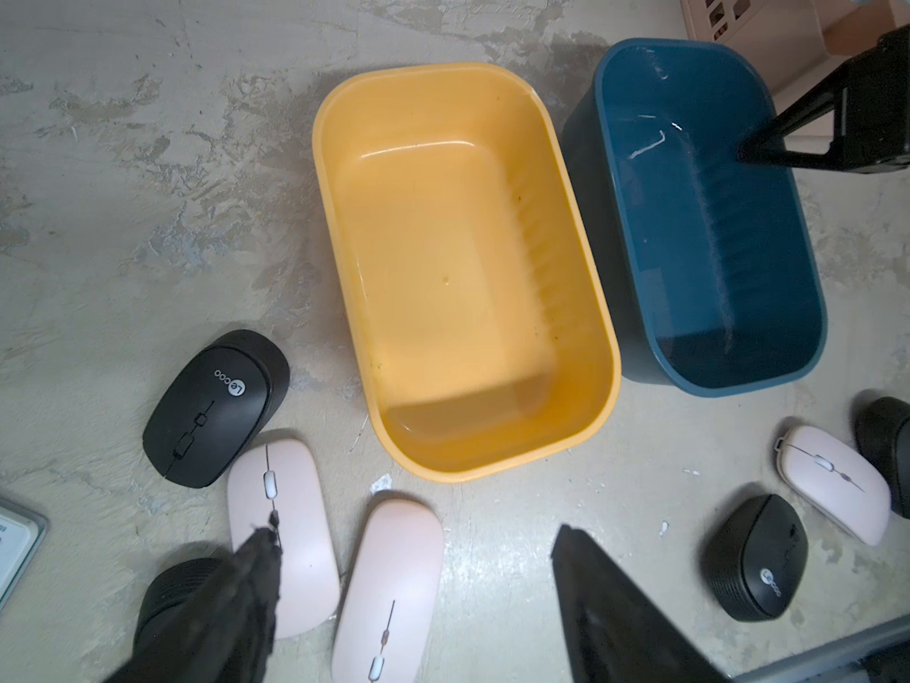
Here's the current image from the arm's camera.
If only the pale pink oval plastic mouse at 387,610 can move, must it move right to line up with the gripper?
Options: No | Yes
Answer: Yes
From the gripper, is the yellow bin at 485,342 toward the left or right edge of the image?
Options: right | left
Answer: right
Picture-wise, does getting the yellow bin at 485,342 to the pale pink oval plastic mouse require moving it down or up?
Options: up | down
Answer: down
